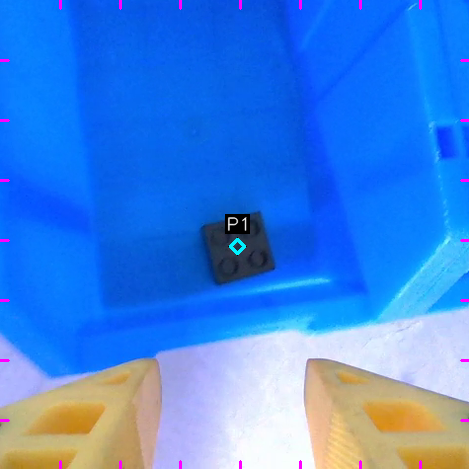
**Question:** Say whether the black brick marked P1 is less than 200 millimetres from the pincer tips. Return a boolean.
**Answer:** True

